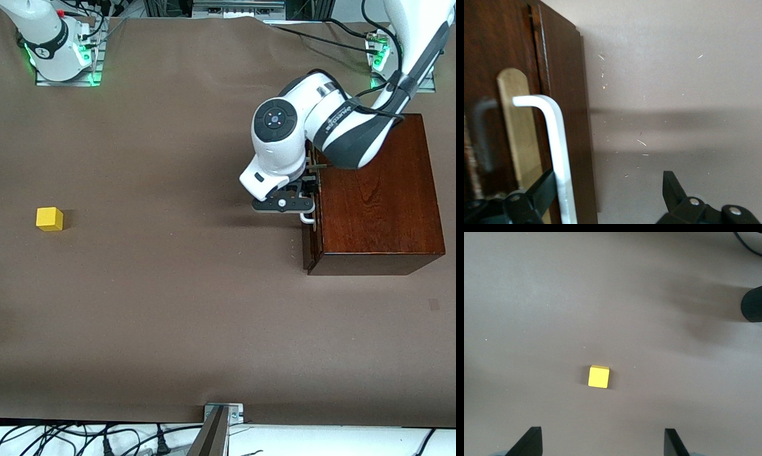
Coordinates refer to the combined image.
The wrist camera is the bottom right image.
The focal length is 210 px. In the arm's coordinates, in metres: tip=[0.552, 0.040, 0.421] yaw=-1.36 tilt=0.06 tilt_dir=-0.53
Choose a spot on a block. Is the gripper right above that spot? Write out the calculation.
Block: pixel (599, 377)
Going straight down, the gripper lands at: (607, 370)
Error right in the image ≈ -0.023 m
Error up in the image ≈ -0.018 m
Image right, in the arm's axes = (cos(yaw), sin(yaw)) = (cos(-1.36), sin(-1.36)) = (0.209, -0.978)
Image up, in the arm's axes = (-sin(yaw), cos(yaw)) = (0.978, 0.209)
Move = error right × image right + error up × image up = -0.023 × (0.209, -0.978) + (-0.018) × (0.978, 0.209) = (-0.022, 0.019) m
Goal = tip + move = (0.552, 0.040) + (-0.022, 0.019) = (0.530, 0.059) m
Distance to move = √((-0.022)² + 0.019²) = 0.029 m
Lined up (within 0.02 m)? 0.029 ≥ 0.02, so no
